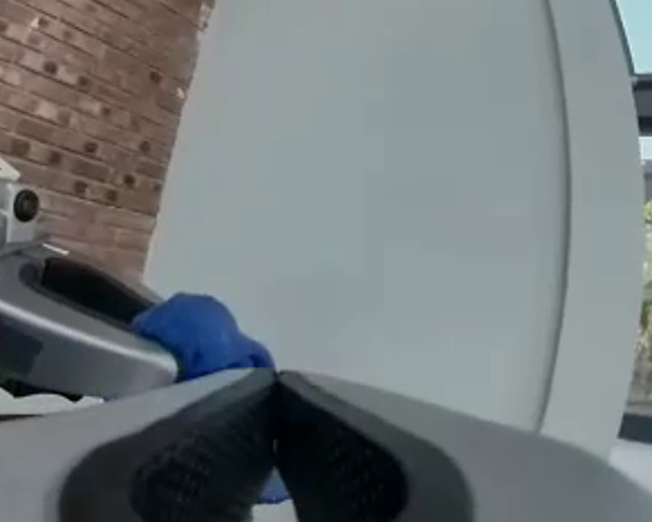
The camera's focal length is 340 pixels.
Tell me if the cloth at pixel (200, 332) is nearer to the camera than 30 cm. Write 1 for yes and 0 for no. 1
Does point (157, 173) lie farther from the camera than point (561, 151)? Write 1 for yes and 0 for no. 1
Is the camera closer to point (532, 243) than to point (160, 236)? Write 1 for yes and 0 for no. 1
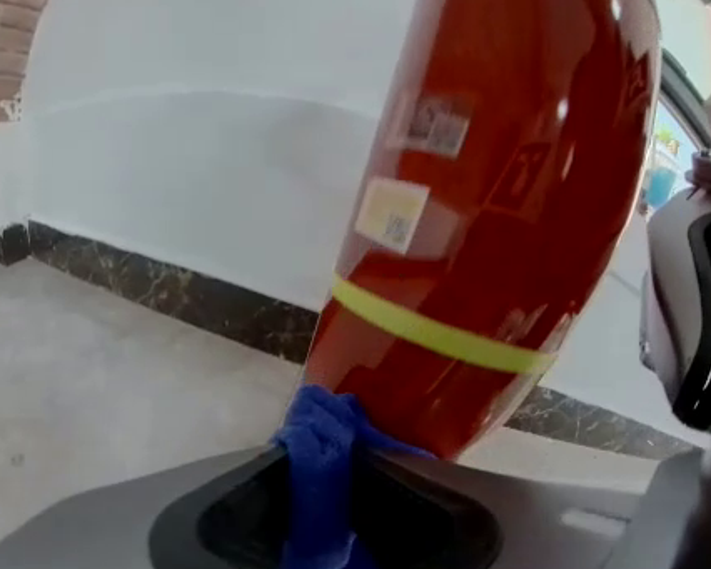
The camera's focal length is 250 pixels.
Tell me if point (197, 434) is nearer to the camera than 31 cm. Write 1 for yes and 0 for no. 1
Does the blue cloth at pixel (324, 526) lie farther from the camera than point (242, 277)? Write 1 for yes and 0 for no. 0
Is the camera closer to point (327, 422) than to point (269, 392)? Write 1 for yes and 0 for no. 1
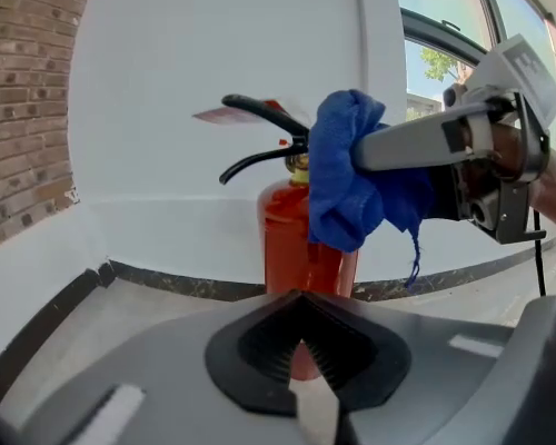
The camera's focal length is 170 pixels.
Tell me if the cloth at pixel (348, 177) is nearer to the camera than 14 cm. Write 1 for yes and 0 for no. 1
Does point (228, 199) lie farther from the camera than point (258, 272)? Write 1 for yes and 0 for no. 0
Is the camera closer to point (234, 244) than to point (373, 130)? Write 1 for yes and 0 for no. 0
